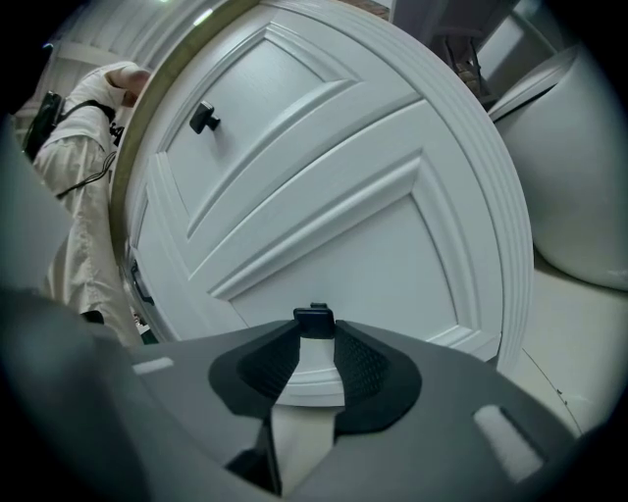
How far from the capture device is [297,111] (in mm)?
79

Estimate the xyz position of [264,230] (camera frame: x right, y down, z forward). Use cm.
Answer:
(-3.6, -1.3, 10.1)

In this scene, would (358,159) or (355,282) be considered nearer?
(358,159)

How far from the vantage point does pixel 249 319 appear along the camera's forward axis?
0.137 metres

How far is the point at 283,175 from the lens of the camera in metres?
0.091

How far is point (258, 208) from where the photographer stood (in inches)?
3.92

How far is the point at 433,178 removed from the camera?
0.067 meters

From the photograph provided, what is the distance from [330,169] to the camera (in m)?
0.079

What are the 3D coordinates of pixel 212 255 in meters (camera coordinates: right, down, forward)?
(-0.098, 0.006, 0.124)

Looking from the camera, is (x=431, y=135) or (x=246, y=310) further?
(x=246, y=310)

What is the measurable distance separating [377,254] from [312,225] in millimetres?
45

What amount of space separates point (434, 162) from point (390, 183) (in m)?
0.031

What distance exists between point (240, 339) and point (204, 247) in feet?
0.357

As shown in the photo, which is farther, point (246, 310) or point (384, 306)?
point (246, 310)

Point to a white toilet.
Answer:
(578, 166)

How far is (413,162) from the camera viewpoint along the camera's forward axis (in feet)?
0.221

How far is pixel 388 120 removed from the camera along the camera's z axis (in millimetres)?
64

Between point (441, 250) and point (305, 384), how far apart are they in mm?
197
